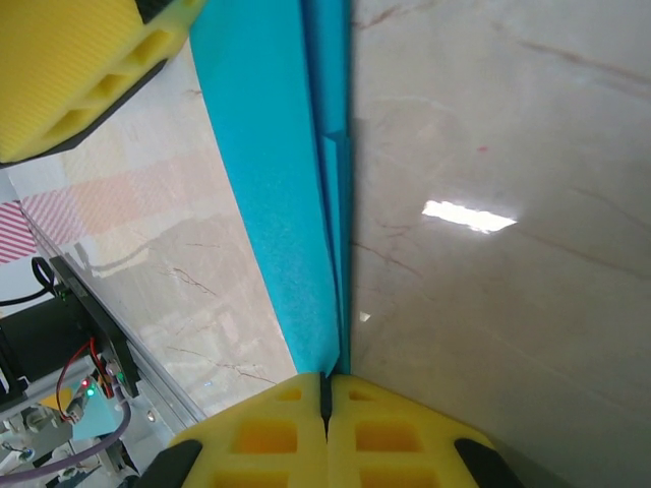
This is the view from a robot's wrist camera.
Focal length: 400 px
### Judge whether the folded teal paper at (285, 203) lies more than 15 centimetres away from the camera. Answer yes or no.
No.

### Can you tell how far the point at (317, 333) is from the camera?
8.5 centimetres.

### Verify: the point at (569, 138) has smaller depth from the camera than the point at (216, 60). Answer yes or no.
Yes.

### Figure out whether the point at (195, 143) or the point at (52, 58) is nearer the camera.
The point at (52, 58).

### Check whether the distance from the camera to the point at (143, 18) exceeds 3 centimetres. Answer yes or no.
Yes.

